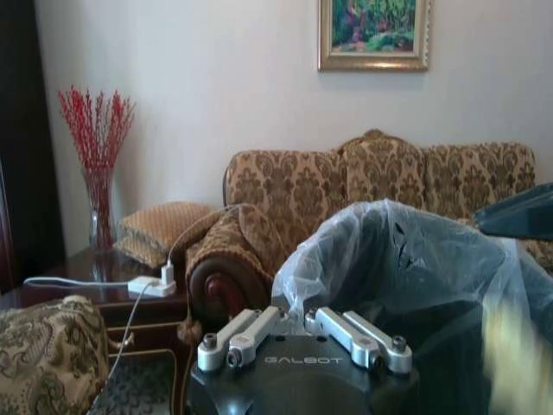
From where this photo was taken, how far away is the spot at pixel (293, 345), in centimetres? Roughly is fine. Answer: 15 centimetres
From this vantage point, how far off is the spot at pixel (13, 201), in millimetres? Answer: 1546 millimetres
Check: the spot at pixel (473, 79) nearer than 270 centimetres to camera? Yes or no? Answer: yes
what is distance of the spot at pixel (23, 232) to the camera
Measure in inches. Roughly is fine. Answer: 63 inches
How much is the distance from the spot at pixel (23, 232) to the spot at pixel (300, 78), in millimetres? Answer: 1858 millimetres
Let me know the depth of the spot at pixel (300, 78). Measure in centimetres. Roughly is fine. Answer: 200 centimetres
